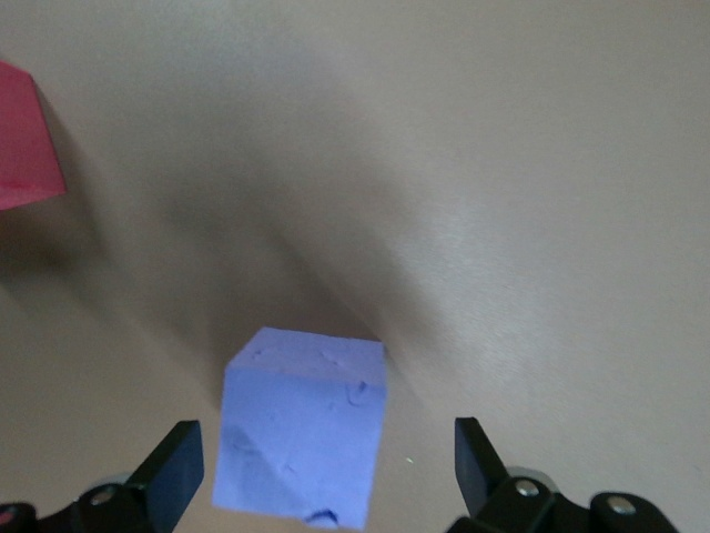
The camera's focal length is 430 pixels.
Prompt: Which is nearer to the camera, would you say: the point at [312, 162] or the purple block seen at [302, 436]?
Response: the purple block seen at [302, 436]

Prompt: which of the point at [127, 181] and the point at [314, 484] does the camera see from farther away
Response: the point at [127, 181]

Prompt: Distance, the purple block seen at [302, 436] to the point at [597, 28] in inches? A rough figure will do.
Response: around 9in

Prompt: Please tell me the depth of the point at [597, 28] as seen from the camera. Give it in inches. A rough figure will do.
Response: around 8in

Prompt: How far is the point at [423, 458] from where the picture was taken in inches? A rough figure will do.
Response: around 9in

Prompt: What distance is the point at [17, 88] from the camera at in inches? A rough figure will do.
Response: around 8in

